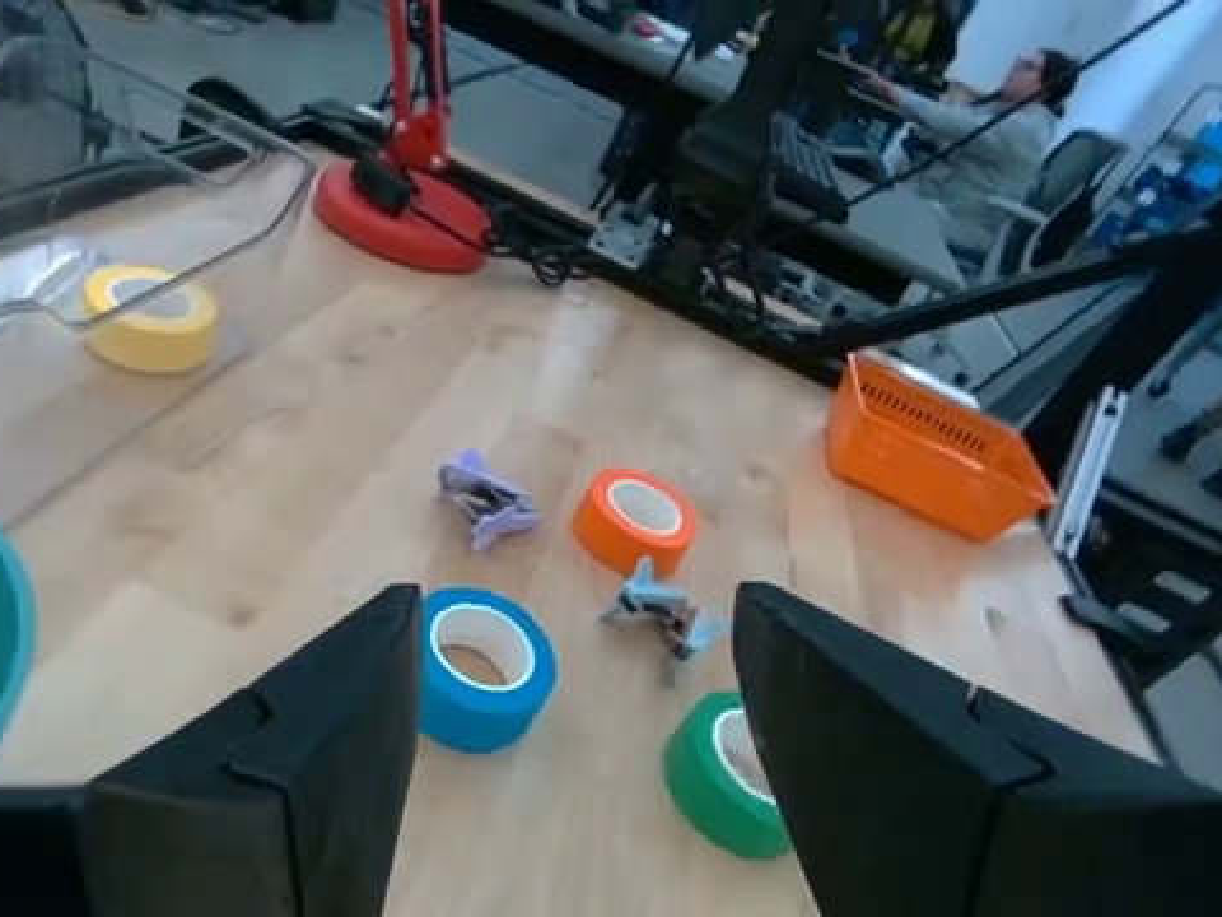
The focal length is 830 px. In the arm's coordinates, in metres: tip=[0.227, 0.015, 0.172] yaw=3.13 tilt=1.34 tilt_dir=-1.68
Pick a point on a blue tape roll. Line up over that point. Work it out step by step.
Blue tape roll: at (477, 714)
Going straight down, the gripper lands: below the picture
Offset right in the picture ~ 0.041 m
Offset up in the picture ~ 0.116 m
Picture right, in the arm's axes = (cos(yaw), sin(yaw)) = (cos(3.13), sin(3.13)) = (-1.000, 0.012)
Picture up, in the arm's axes = (-sin(yaw), cos(yaw)) = (-0.012, -1.000)
Move = offset right * picture right + offset up * picture up = 0.041 * (-1.000, 0.012) + 0.116 * (-0.012, -1.000) = (-0.042, -0.116) m
New position = tip + move = (0.227, 0.015) + (-0.042, -0.116) = (0.185, -0.101) m
Length of the move = sqrt((-0.042)**2 + (-0.116)**2) = 0.123 m
Lined up to begin with (within 0.02 m)? 0.123 >= 0.02, so no
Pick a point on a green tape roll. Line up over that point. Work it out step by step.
Green tape roll: at (714, 773)
Going straight down, the gripper lands: below the picture
Offset right in the picture ~ 0.136 m
Offset up in the picture ~ 0.114 m
Picture right, in the arm's axes = (cos(yaw), sin(yaw)) = (cos(3.13), sin(3.13)) = (-1.000, 0.012)
Picture up, in the arm's axes = (-sin(yaw), cos(yaw)) = (-0.012, -1.000)
Move = offset right * picture right + offset up * picture up = 0.136 * (-1.000, 0.012) + 0.114 * (-0.012, -1.000) = (-0.137, -0.112) m
New position = tip + move = (0.227, 0.015) + (-0.137, -0.112) = (0.090, -0.097) m
Length of the move = sqrt((-0.137)**2 + (-0.112)**2) = 0.177 m
Lined up to begin with (within 0.02 m)? 0.177 >= 0.02, so no
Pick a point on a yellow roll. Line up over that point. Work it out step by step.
Yellow roll: at (154, 342)
Going straight down, the gripper lands: below the picture
Offset right in the picture ~ -0.133 m
Offset up in the picture ~ 0.289 m
Picture right, in the arm's axes = (cos(yaw), sin(yaw)) = (cos(3.13), sin(3.13)) = (-1.000, 0.012)
Picture up, in the arm's axes = (-sin(yaw), cos(yaw)) = (-0.012, -1.000)
Move = offset right * picture right + offset up * picture up = -0.133 * (-1.000, 0.012) + 0.289 * (-0.012, -1.000) = (0.130, -0.291) m
New position = tip + move = (0.227, 0.015) + (0.130, -0.291) = (0.357, -0.276) m
Length of the move = sqrt(0.130**2 + (-0.291)**2) = 0.319 m
Lined up to begin with (within 0.02 m)? 0.319 >= 0.02, so no
